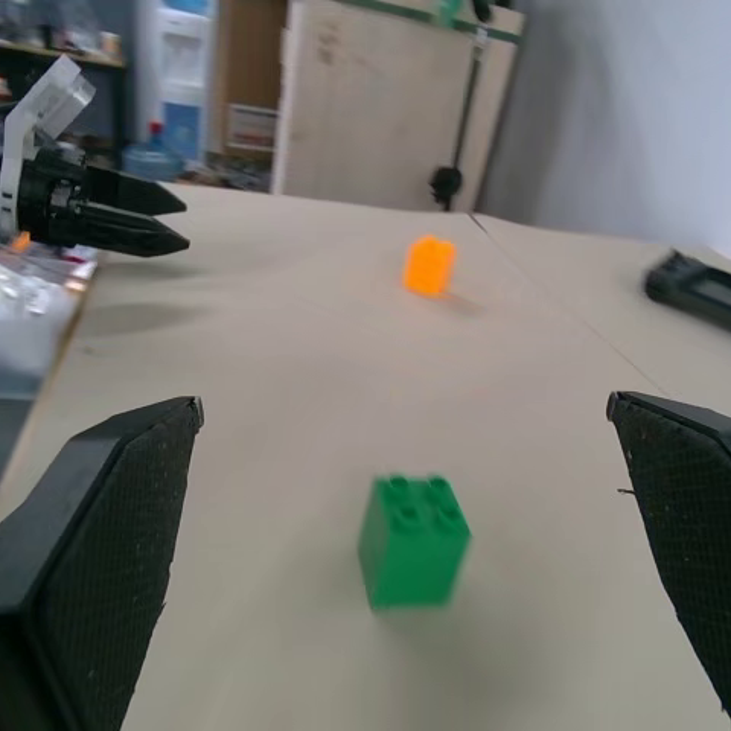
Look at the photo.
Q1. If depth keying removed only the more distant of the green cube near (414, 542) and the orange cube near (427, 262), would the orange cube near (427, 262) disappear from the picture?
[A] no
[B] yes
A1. [B]

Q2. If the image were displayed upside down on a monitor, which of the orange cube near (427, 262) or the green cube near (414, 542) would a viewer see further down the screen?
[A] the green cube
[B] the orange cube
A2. [B]

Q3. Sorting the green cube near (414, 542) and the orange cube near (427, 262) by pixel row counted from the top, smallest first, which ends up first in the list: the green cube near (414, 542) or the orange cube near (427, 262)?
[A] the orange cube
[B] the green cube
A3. [A]

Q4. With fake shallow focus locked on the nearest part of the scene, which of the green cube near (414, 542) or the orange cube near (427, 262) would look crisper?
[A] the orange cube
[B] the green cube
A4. [B]

